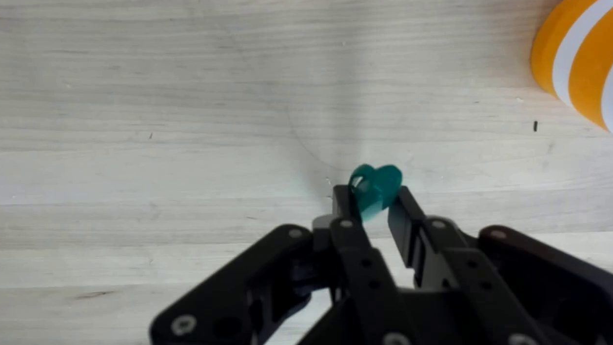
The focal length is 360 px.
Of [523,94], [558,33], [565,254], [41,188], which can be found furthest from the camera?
[41,188]

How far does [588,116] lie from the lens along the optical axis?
0.182m

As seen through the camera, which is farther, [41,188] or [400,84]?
[41,188]

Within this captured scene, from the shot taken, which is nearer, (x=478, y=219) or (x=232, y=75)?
(x=232, y=75)

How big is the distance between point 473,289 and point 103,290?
309mm

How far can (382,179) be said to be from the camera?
15.8cm

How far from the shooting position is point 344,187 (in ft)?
0.526

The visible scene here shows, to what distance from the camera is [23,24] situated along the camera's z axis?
193 millimetres

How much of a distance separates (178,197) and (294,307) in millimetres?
162

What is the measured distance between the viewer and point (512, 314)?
0.077 m

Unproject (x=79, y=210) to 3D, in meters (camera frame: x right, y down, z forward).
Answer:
(-0.162, 0.027, 0.257)

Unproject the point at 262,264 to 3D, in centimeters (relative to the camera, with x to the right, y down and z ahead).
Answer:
(-1.3, 2.6, 10.2)

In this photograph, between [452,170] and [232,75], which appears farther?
[452,170]

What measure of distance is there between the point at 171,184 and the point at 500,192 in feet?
0.770

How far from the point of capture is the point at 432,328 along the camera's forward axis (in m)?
0.083

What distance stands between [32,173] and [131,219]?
0.068 m

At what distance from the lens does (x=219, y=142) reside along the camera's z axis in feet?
0.760

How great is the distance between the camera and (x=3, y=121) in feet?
0.724

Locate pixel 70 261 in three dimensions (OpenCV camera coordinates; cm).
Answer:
(-18.6, 7.0, 28.3)

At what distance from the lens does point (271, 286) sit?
0.104 m

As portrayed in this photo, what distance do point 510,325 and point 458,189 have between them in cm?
19.7

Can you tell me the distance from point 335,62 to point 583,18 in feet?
0.400

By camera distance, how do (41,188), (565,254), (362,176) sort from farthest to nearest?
1. (41,188)
2. (362,176)
3. (565,254)
